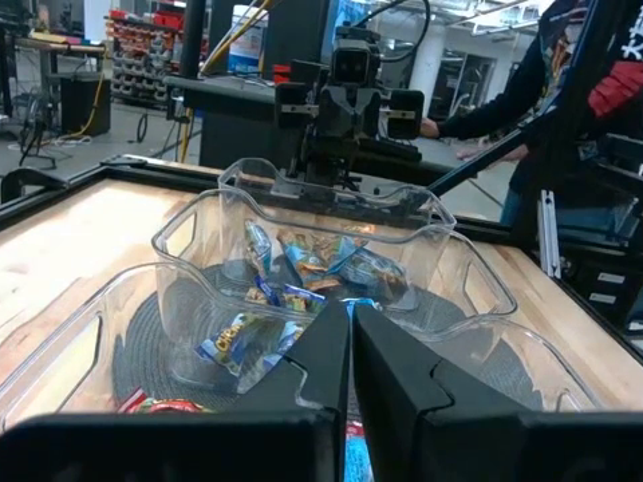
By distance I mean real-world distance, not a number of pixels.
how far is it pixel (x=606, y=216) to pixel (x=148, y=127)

about 320.4 cm

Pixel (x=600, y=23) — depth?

about 61.5 cm

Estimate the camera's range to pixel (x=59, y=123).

about 312.0 cm

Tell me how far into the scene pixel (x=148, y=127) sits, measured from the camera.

about 326.7 cm

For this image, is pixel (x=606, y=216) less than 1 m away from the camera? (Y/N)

Y

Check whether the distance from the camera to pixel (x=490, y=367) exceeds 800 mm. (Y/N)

N

